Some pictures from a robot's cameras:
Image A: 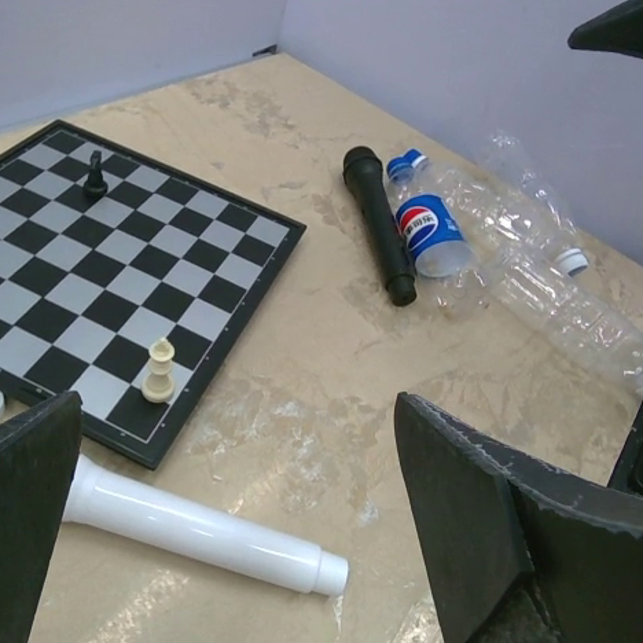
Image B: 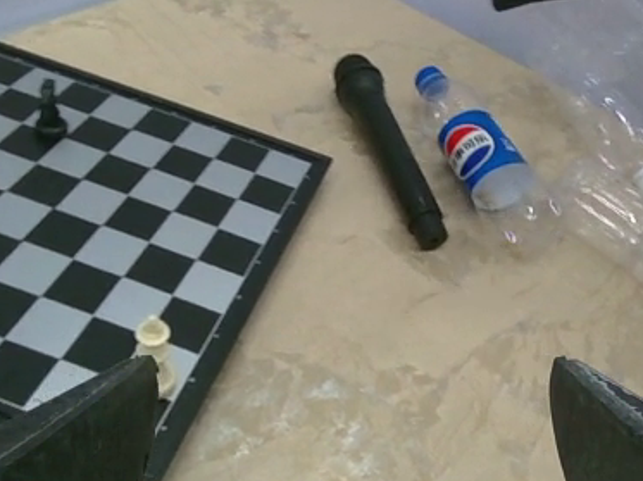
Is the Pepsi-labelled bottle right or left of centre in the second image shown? right
